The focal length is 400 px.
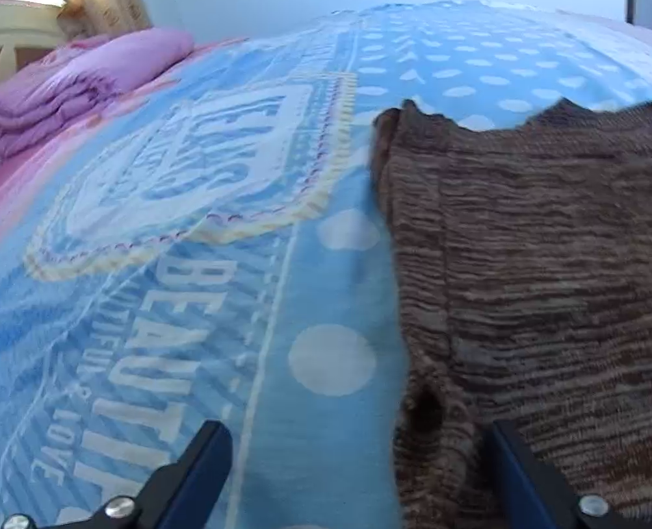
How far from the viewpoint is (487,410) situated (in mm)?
108

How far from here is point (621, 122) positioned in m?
0.24

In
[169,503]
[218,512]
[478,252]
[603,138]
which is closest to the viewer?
[169,503]

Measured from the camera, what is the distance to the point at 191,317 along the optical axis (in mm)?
168

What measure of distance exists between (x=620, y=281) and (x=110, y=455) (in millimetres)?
217

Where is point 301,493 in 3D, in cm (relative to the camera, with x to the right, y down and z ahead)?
(-0.8, 6.7, 10.3)

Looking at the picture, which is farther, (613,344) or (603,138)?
(603,138)

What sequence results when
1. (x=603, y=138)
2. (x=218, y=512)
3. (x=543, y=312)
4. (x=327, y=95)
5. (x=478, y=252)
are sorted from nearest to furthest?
1. (x=218, y=512)
2. (x=543, y=312)
3. (x=478, y=252)
4. (x=603, y=138)
5. (x=327, y=95)

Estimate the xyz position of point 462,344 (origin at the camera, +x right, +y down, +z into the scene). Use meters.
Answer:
(0.046, 0.027, 0.128)

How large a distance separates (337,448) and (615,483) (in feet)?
0.29

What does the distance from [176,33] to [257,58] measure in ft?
2.06

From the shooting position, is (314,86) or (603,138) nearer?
(603,138)

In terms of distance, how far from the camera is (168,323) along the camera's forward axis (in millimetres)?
168

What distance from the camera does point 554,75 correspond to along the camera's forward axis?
13.94 inches

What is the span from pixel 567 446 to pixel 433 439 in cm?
4.2

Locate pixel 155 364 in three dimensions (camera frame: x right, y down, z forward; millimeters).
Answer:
(-72, 40, 152)

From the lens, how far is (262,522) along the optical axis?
0.10m

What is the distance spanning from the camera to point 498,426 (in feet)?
0.31

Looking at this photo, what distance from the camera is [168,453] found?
0.395 ft

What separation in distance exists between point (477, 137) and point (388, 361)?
177 mm

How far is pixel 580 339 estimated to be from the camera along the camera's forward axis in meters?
0.12

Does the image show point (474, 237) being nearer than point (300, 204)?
Yes

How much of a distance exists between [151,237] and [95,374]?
0.335ft
